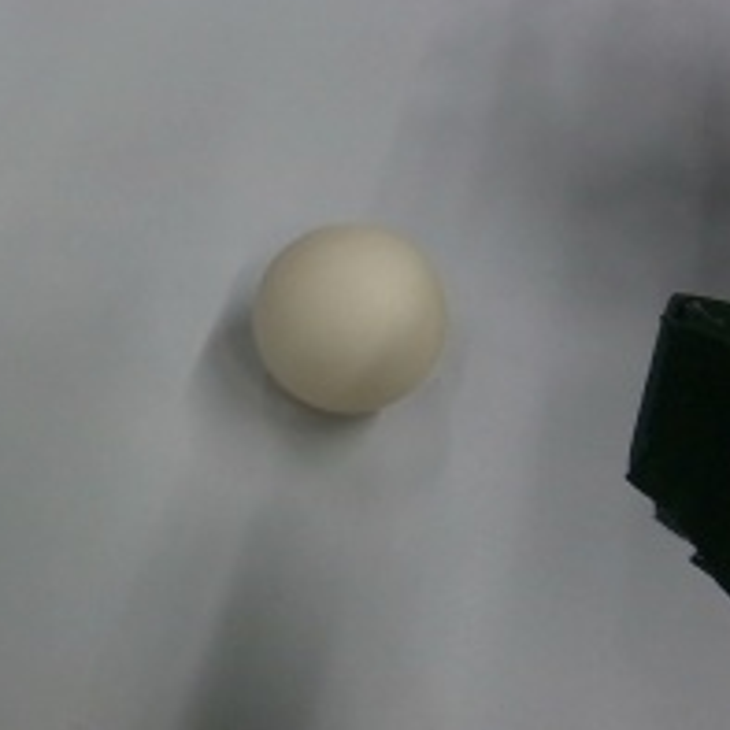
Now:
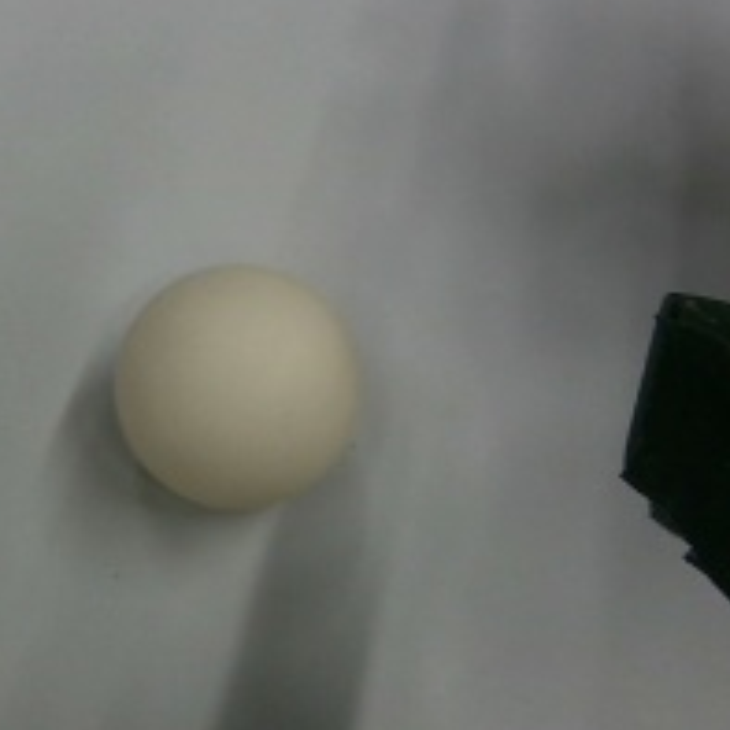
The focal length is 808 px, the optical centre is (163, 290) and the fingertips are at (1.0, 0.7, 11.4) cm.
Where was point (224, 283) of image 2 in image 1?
[339, 238]
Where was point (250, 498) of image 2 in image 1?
[356, 407]
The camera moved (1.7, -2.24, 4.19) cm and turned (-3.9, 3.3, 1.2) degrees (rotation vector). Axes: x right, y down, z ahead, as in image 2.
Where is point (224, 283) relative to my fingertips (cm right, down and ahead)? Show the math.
In image 1: (339, 238)
Lens distortion: small
Corrected for the turn = (339, 238) rotated by (3.9, -3.3, -1.2) degrees = (290, 180)
Disparity in y = 180 - 283 = -103 px
Pixels from centre = 180 - 290 = -110 px
Depth = (focal length * move down - pixels from centre * move ahead) / disparity = (808 * (-2.24) - (-110) * 4.19) / (-103) = (-1809.92 - (-460.9)) / (-103) = -1349.02 / (-103) = 13.1 cm
Right of the camera = (x - centre x) * depth / focal length = (224 - 163) * 13.1 / 808 = 1.0 cm
Down from the camera = (y - centre y) * depth / focal length = (283 - 290) * 13.1 / 808 = -0.1 cm
Offset = (right, down, depth) - fingertips = (1.0, -0.1, 13.1) - (1.0, 0.7, 11.4) = (0.0, -0.8, 1.7) cm
If I closed now, would that point be between the fingertips? no
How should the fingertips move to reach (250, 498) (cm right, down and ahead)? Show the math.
In image 1: (356, 407)
Lens distortion: small
Corrected for the turn = (356, 407) rotated by (3.9, -3.3, -1.2) degrees = (308, 347)
Disparity in y = 347 - 498 = -151 px
Pixels from centre = 347 - 290 = 57 px
Depth = (focal length * move down - pixels from centre * move ahead) / disparity = (808 * (-2.24) - 57 * 4.19) / (-151) = (-1809.92 - 238.83) / (-151) = -2048.75 / (-151) = 13.6 cm
Right of the camera = (x - centre x) * depth / focal length = (250 - 163) * 13.6 / 808 = 1.5 cm
Down from the camera = (y - centre y) * depth / focal length = (498 - 290) * 13.6 / 808 = 3.5 cm
Offset = (right, down, depth) - fingertips = (1.5, 3.5, 13.6) - (1.0, 0.7, 11.4) = (0.5, 2.8, 2.2) cm
If I closed now, would that point be between the fingertips? no
